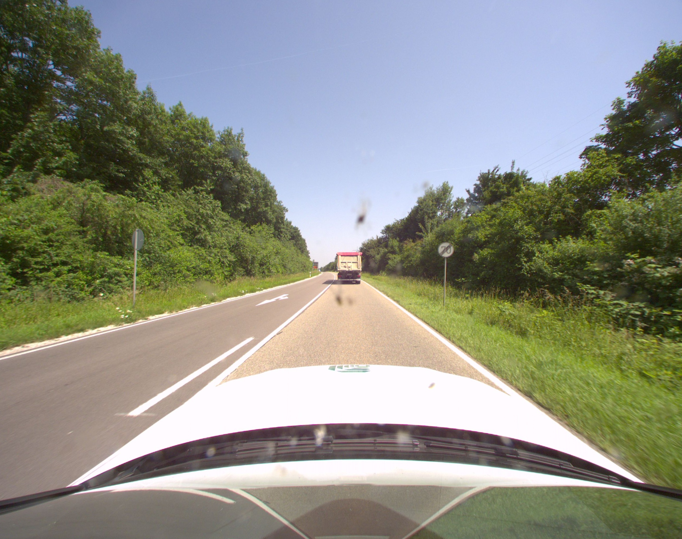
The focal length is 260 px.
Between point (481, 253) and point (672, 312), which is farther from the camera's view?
point (481, 253)

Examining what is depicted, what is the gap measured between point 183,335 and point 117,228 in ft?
43.1

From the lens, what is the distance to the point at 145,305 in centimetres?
917

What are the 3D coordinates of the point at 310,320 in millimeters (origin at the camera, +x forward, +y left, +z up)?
(7724, 1056, -1572)

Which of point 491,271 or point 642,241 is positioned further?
point 491,271

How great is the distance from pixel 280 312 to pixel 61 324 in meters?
5.59

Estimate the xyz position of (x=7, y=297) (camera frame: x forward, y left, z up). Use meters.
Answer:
(8.37, 11.08, -0.95)

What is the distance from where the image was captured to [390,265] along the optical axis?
137 ft

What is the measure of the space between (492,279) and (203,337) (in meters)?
12.3

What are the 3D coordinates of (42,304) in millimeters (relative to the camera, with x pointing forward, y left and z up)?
(8010, 9519, -1144)

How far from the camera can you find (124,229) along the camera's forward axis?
45.8 feet

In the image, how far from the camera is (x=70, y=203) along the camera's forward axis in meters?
12.1

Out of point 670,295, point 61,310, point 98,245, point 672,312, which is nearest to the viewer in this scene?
point 672,312

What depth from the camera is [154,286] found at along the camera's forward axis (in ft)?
45.1

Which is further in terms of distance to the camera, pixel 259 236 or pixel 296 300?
pixel 259 236

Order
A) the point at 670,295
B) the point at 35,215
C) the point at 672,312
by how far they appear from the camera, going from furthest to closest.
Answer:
1. the point at 35,215
2. the point at 670,295
3. the point at 672,312

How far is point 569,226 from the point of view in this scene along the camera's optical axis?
13488 millimetres

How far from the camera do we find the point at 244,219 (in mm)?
54082

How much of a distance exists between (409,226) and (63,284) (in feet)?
154

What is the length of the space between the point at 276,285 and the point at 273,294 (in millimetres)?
8055

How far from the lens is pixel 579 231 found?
1263 centimetres

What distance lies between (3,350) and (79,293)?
640cm

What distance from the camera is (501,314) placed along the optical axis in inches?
283
